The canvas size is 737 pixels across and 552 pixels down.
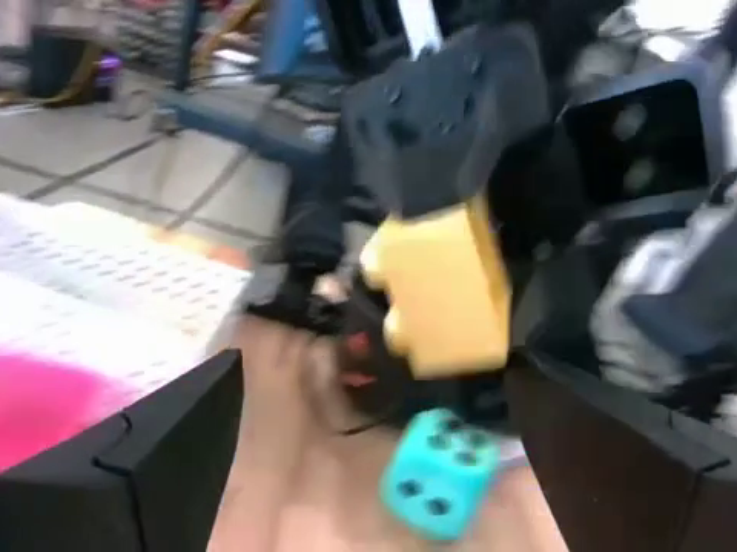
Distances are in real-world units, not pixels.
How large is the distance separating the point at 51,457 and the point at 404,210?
7.4 cm

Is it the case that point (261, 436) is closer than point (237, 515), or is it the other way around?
point (237, 515)

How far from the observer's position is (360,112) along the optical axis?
146mm

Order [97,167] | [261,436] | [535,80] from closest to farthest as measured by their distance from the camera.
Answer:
[535,80] < [261,436] < [97,167]

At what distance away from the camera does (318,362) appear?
625mm

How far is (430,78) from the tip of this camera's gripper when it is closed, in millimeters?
82

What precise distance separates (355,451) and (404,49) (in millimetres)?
428

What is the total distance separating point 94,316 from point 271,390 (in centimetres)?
22.3

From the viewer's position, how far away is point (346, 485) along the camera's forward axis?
1.527 ft

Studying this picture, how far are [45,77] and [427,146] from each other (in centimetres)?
481.8

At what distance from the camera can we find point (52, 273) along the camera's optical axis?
517mm

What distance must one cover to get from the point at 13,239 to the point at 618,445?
1.963ft

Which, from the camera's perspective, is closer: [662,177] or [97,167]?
[662,177]

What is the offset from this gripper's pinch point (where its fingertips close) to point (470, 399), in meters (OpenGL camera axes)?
(0.039, -0.030, -0.095)

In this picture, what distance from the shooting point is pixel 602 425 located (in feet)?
0.252

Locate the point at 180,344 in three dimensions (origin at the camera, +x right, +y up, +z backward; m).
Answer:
(-0.150, -0.054, -0.385)

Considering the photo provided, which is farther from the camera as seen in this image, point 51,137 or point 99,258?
point 51,137

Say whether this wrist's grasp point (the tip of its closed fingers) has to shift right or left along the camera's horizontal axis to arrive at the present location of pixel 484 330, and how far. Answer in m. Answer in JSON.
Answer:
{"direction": "right", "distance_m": 0.022}

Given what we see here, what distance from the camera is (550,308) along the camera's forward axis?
0.162m

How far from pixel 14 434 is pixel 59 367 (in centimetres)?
7.3

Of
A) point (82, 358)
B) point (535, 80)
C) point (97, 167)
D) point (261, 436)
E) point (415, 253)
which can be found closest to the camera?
point (415, 253)

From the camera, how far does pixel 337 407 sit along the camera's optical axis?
1.842ft

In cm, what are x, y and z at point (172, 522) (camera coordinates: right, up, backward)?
(-2.8, -3.5, -6.8)

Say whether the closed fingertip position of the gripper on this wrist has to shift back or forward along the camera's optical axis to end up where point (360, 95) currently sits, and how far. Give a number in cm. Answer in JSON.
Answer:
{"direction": "forward", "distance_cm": 3.8}

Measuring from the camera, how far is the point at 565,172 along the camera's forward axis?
18.2 cm

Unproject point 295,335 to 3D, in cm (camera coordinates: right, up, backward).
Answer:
(-9.8, -7.9, -66.0)

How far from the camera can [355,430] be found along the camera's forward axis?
20.14 inches
